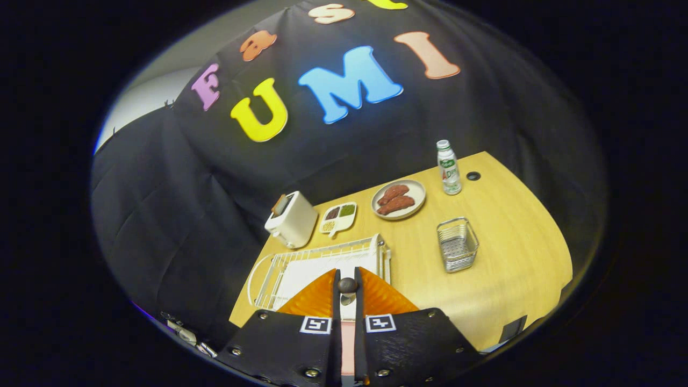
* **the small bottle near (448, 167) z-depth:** 45.5 cm
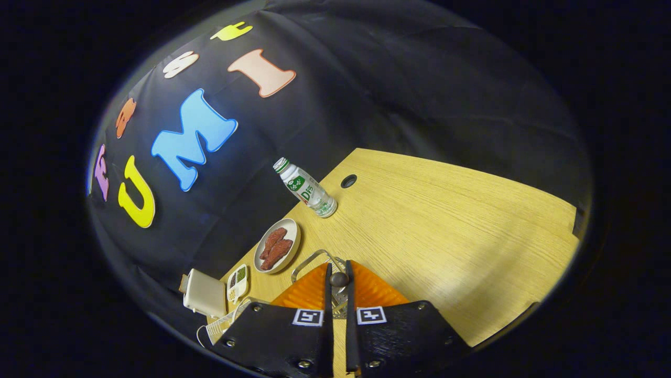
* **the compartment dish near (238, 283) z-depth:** 43.4 cm
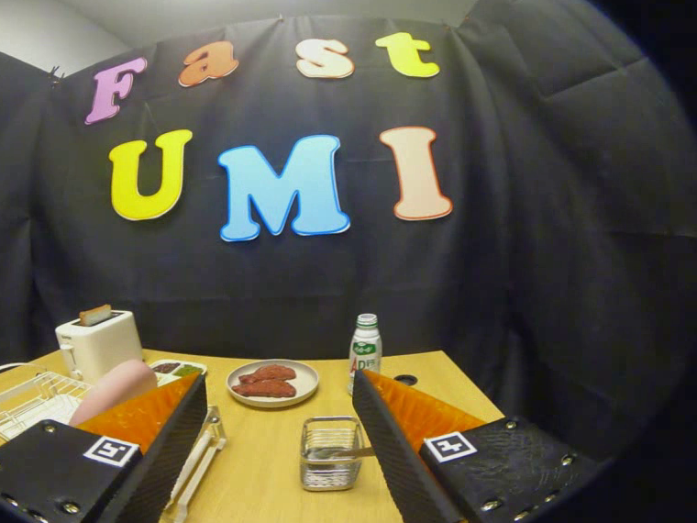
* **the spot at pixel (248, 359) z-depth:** 73.2 cm
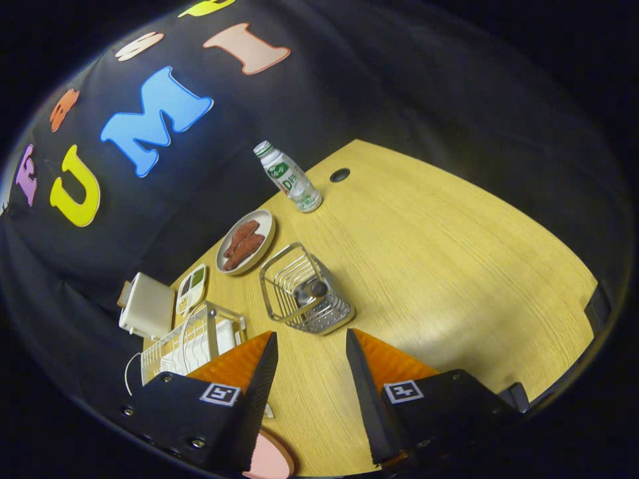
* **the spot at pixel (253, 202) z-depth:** 68.3 cm
